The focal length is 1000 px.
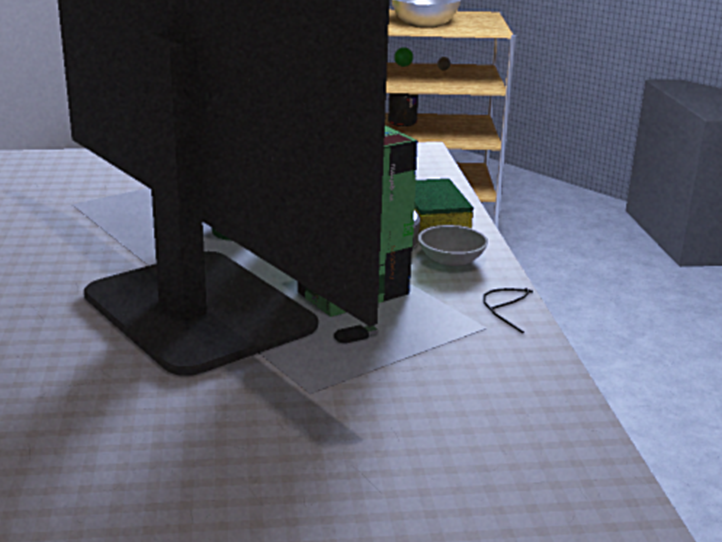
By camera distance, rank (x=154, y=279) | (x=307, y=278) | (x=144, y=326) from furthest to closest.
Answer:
(x=154, y=279), (x=144, y=326), (x=307, y=278)

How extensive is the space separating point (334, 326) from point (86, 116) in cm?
38.2

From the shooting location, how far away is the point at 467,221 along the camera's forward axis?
1.204 metres

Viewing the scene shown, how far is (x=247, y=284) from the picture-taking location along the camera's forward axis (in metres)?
1.056

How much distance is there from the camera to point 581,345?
9.052 ft

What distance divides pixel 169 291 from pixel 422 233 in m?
0.315

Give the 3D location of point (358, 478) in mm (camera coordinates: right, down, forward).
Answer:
(-2, 162, 778)

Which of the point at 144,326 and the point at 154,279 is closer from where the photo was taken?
the point at 144,326

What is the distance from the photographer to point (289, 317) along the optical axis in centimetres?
99.1

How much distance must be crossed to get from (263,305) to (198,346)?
101 millimetres

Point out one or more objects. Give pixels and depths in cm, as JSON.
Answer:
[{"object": "bowl", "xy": [453, 243], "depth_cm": 117.3}, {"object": "sponge", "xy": [442, 204], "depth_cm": 120.5}, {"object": "plug", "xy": [355, 333], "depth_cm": 96.8}, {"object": "monitor", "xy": [231, 108], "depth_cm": 85.7}]

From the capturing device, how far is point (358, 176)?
29.00 inches

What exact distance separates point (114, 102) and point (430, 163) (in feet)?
1.785

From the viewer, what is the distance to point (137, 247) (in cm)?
115.6

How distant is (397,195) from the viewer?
1003 millimetres

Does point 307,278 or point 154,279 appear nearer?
point 307,278

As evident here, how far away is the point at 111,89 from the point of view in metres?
1.044

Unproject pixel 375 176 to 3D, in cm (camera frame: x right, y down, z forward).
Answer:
(1.0, -6.8, 72.1)
